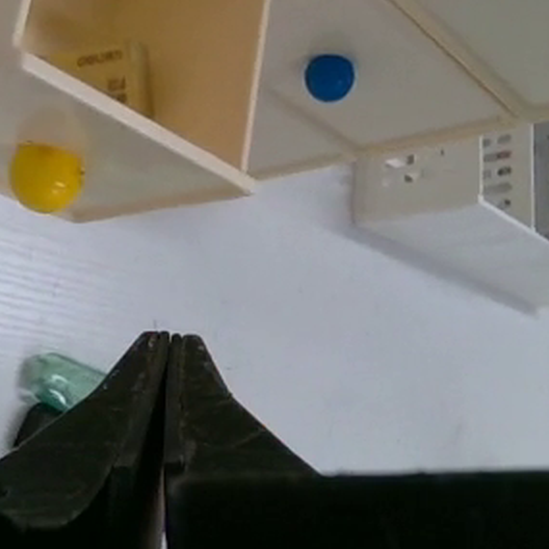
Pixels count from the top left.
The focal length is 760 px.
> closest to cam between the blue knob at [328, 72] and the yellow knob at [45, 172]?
The yellow knob.
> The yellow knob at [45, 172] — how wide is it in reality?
1.8 cm.
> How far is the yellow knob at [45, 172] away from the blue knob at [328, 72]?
13.9 cm.
